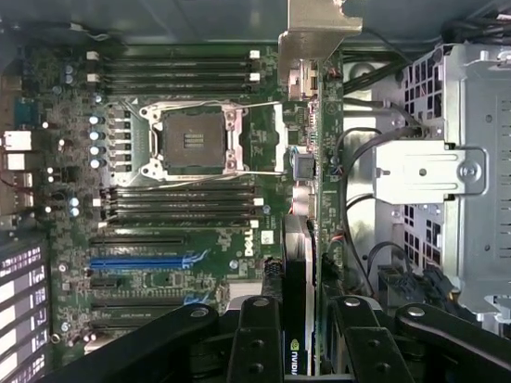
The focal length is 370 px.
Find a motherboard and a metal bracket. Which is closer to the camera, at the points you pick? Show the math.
Motherboard: at (171, 156), depth ≈ 34.6 cm
Metal bracket: at (418, 172), depth ≈ 27.6 cm
Comparison: 27.6 < 34.6
Closer to the camera: metal bracket
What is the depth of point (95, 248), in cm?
34.9
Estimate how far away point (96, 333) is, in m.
0.349
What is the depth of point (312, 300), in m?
0.134
